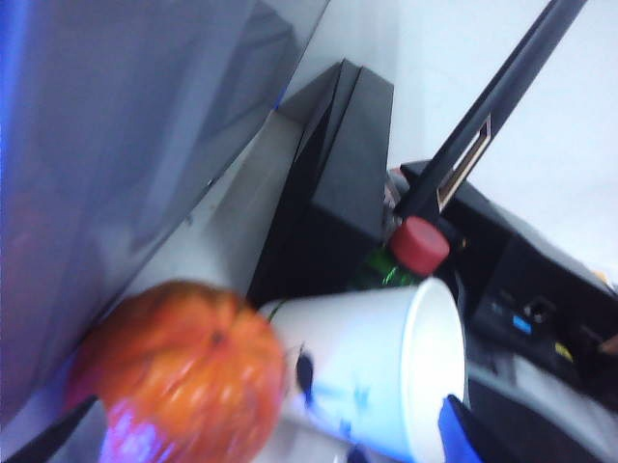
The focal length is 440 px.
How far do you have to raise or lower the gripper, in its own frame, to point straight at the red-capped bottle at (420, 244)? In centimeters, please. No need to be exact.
Go 4 cm down.
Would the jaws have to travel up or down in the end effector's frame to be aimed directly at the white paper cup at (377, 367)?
Go down.
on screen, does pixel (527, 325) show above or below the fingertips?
Pixel (527, 325) appears above the fingertips in the image.
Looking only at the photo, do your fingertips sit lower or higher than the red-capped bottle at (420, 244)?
In the photo, the fingertips appear lower than the red-capped bottle at (420, 244).
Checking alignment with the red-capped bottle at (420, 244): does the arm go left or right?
My answer: right.
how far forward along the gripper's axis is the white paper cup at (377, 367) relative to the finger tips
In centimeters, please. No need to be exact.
Approximately 5 cm.
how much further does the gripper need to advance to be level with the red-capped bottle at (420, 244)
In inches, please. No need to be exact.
Roughly 5 in.
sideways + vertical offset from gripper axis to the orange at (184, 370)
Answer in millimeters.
Go 32 mm to the left and 26 mm down.
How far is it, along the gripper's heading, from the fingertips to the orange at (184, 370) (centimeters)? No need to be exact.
Looks like 3 cm.
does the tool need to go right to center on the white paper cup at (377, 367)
yes
